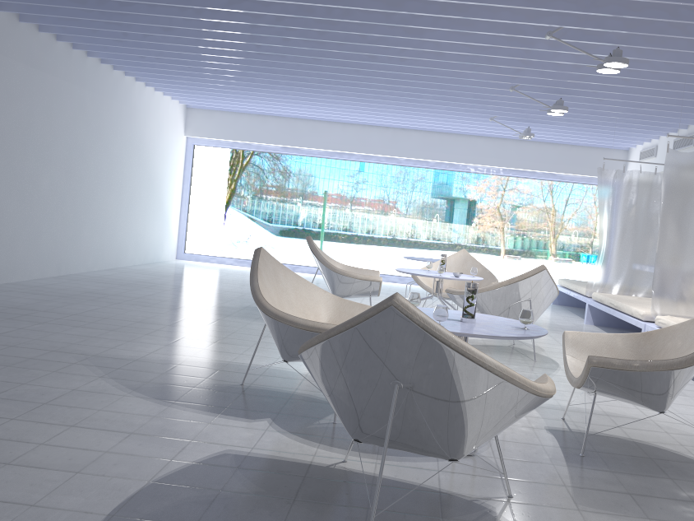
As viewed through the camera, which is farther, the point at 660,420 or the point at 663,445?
the point at 660,420

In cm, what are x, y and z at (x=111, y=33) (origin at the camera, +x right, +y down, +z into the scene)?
(-228, -220, 717)

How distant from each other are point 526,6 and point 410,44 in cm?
161

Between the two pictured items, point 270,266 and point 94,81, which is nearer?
point 270,266

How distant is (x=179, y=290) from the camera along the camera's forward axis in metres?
7.96

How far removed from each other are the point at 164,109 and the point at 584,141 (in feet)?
20.5

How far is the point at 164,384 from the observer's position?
3.84m

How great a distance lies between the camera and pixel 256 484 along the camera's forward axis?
257cm

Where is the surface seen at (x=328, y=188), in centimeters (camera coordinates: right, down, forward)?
(-34, -131, 1342)

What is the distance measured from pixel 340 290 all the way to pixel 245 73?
3249mm

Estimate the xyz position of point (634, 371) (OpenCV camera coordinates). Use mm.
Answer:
(1241, 479, 3102)

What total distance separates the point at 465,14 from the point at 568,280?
6.12 m

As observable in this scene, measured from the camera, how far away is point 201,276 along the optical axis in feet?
31.5

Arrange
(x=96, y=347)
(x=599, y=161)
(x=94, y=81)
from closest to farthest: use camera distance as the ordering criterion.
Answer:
1. (x=96, y=347)
2. (x=94, y=81)
3. (x=599, y=161)

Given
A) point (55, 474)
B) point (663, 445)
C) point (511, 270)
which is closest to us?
point (55, 474)

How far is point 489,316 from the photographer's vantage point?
3713mm

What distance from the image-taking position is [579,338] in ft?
12.9

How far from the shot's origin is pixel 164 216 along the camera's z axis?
11295 millimetres

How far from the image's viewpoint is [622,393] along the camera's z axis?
3257 millimetres

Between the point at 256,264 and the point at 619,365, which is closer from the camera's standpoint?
the point at 619,365

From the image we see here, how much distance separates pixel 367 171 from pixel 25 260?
7.09 meters

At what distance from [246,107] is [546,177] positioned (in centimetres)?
482

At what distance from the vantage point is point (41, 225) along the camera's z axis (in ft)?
25.2
